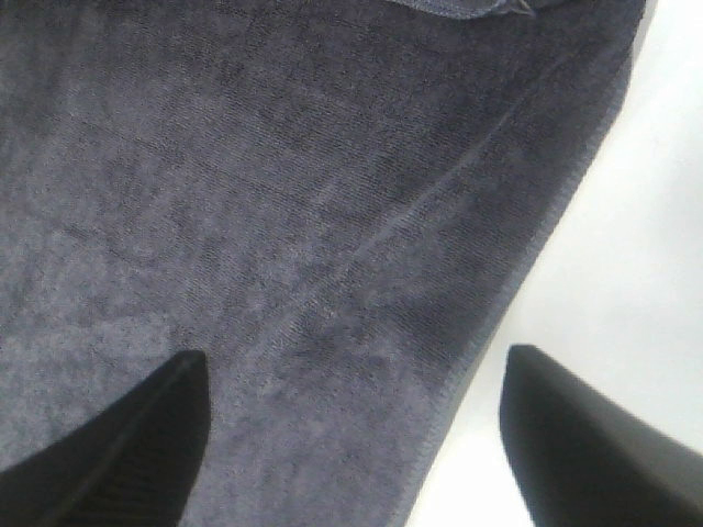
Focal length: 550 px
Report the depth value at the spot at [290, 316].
Approximately 25 cm.

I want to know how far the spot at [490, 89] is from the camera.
Estimated at 22 cm.

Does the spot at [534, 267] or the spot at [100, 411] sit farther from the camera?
The spot at [100, 411] is further away.

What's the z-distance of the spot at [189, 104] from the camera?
I'd estimate 26 cm.

